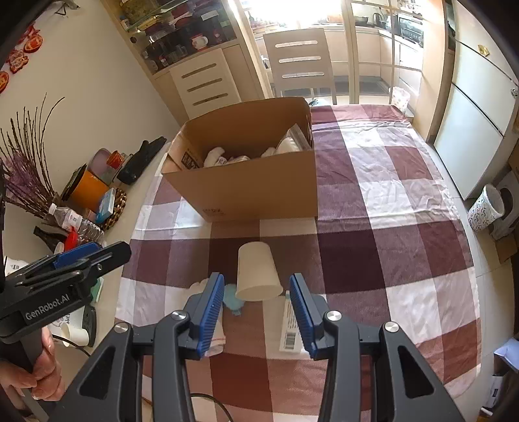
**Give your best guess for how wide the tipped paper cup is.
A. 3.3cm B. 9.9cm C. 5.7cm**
C

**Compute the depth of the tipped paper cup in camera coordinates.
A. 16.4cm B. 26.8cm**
B

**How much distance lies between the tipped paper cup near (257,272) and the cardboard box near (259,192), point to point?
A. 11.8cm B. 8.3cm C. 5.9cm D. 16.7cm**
A

